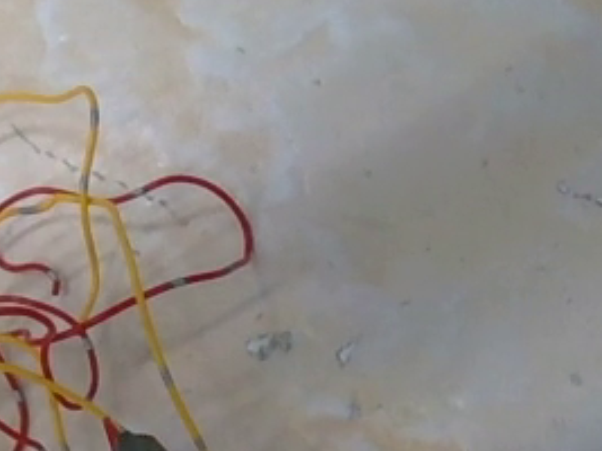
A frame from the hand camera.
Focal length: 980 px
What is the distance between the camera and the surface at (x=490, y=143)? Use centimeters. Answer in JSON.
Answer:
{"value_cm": 20.5}
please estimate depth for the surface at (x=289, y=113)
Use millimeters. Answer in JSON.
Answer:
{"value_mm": 212}
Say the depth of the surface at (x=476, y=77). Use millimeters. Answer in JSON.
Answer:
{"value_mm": 209}
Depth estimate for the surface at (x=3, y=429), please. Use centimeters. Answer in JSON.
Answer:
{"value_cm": 20.0}
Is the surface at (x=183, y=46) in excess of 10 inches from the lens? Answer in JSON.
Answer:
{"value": false}
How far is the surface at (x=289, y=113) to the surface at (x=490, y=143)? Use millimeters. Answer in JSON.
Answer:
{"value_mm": 40}
